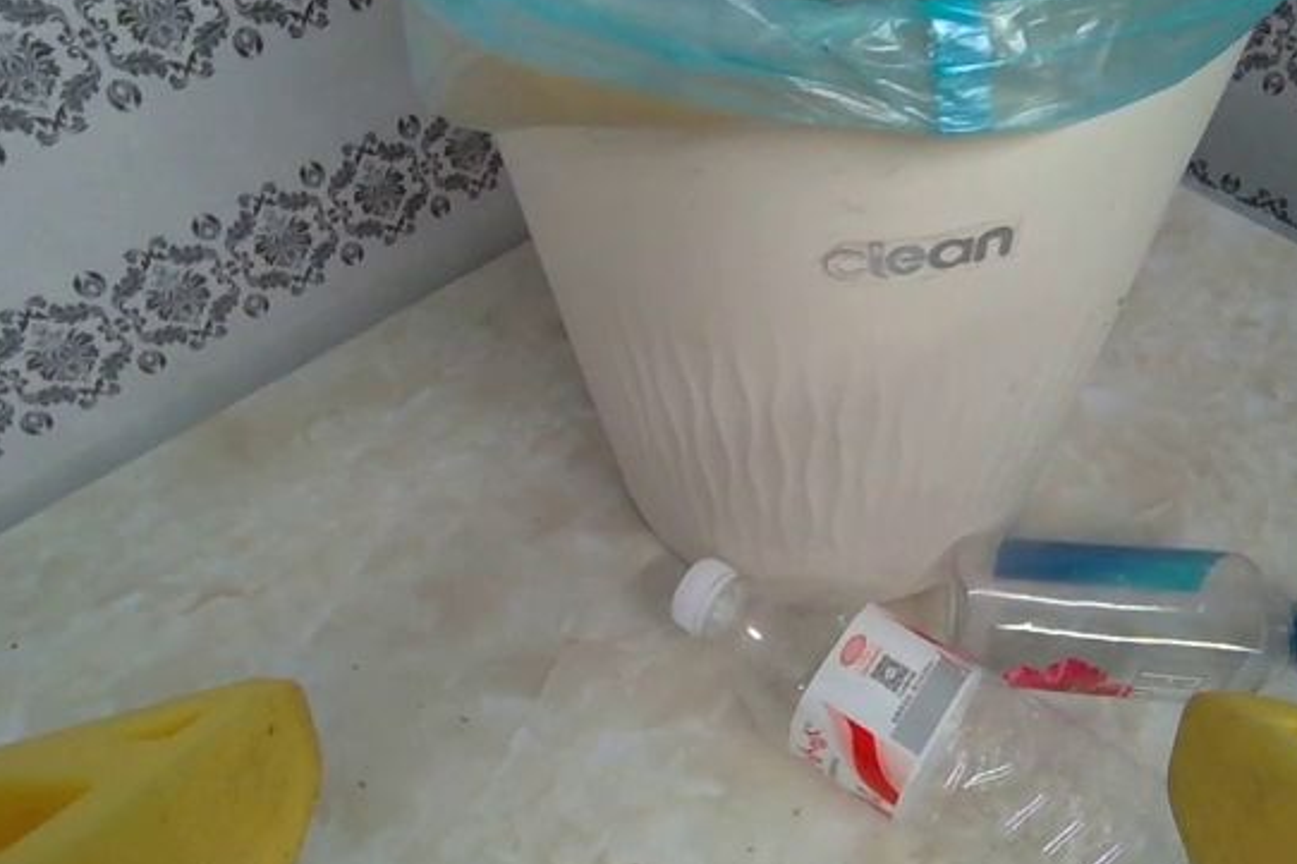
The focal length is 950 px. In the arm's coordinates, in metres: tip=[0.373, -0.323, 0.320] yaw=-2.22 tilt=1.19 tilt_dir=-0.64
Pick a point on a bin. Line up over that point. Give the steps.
Bin: pixel (874, 360)
Spot straight below the gripper: below the picture
Gap right in the picture ≈ 0.036 m
Gap up in the picture ≈ 0.156 m
Picture right, in the arm's axes = (cos(yaw), sin(yaw)) = (cos(-2.22), sin(-2.22)) = (-0.605, -0.797)
Picture up, in the arm's axes = (-sin(yaw), cos(yaw)) = (0.797, -0.605)
Move = gap right × picture right + gap up × picture up = 0.036 × (-0.605, -0.797) + 0.156 × (0.797, -0.605) = (0.103, -0.123) m
Goal = tip + move = (0.373, -0.323) + (0.103, -0.123) = (0.476, -0.446) m
Distance to move = √(0.103² + (-0.123)²) = 0.160 m
Already lined up (within 0.02 m)? 0.160 ≥ 0.02, so no
